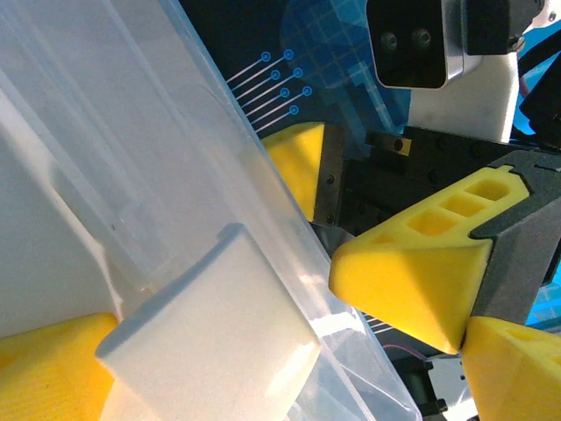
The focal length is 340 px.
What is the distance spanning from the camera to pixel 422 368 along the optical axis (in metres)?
0.441

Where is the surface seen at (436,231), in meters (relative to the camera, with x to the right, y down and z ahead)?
(0.044, 0.006, 0.095)

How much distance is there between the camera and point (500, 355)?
75 mm

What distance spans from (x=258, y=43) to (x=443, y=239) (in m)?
0.635

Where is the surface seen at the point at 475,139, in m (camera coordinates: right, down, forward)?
(0.080, -0.029, 0.138)

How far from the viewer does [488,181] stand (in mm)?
104

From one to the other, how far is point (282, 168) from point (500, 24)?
0.110m

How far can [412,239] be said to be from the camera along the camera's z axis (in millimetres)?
89

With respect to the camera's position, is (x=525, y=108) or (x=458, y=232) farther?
(x=525, y=108)

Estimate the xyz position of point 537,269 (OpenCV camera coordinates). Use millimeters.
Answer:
(75, 17, 98)

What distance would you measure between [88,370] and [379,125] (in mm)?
636

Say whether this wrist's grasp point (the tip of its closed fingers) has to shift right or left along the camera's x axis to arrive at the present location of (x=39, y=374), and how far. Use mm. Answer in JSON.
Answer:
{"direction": "left", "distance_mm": 49}

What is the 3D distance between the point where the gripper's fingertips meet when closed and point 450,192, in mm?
64

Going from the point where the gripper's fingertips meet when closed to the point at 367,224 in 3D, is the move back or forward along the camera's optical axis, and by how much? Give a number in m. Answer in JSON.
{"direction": "forward", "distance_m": 0.097}

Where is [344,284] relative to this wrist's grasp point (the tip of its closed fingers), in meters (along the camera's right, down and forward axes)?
(0.017, -0.013, 0.003)

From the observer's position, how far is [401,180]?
0.171 m

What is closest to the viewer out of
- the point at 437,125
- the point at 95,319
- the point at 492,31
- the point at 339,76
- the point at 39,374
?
the point at 39,374

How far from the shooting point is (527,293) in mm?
100

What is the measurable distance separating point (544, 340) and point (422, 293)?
2.7 cm

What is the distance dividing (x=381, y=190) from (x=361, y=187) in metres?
0.016

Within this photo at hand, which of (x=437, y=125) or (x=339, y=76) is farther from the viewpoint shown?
(x=339, y=76)

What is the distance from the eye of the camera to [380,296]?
93 millimetres

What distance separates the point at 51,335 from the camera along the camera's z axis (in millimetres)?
78

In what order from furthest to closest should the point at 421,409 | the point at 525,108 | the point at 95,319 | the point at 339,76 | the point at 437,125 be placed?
the point at 339,76
the point at 421,409
the point at 525,108
the point at 437,125
the point at 95,319

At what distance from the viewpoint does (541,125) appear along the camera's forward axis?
17.0 centimetres

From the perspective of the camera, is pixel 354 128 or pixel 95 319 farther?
pixel 354 128
